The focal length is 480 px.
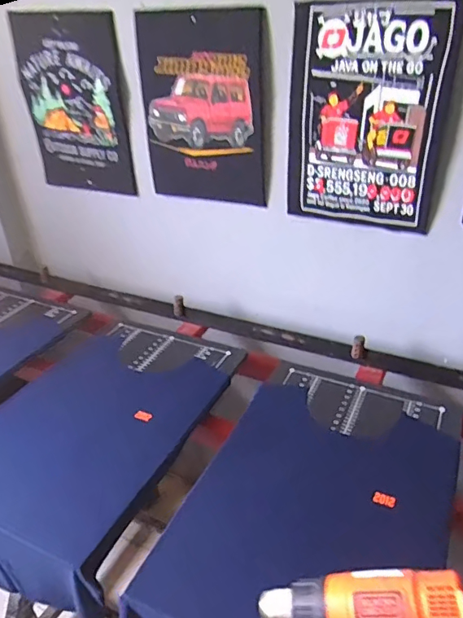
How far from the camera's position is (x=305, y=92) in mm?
995

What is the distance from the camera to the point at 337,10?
909 millimetres

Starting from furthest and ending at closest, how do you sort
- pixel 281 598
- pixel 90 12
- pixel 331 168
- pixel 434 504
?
pixel 90 12 → pixel 331 168 → pixel 434 504 → pixel 281 598

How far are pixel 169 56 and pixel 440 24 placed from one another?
0.57m

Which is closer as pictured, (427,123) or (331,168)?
(427,123)

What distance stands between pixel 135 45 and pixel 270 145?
15.43 inches

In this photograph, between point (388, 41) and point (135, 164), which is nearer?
point (388, 41)

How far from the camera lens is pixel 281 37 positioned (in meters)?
0.98

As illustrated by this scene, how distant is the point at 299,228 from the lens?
1183 millimetres

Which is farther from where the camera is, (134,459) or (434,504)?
(134,459)

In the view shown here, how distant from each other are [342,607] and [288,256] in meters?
0.91

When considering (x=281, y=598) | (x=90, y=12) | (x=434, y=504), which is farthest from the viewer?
(x=90, y=12)

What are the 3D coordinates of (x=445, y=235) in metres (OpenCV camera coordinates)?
(0.454, -0.155, 1.023)

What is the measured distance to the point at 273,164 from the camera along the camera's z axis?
1116 millimetres

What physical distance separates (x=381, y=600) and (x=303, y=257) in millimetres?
900

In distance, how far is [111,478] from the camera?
91.2 cm

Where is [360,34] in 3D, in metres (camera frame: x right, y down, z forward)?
(0.238, -0.507, 0.908)

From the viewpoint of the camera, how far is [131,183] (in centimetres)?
134.4

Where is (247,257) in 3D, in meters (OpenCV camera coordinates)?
(0.045, -0.140, 1.335)

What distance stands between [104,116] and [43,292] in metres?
0.69

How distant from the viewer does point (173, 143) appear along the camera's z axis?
1203mm

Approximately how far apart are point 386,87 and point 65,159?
91.7 centimetres

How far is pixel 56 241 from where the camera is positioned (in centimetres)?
164.6
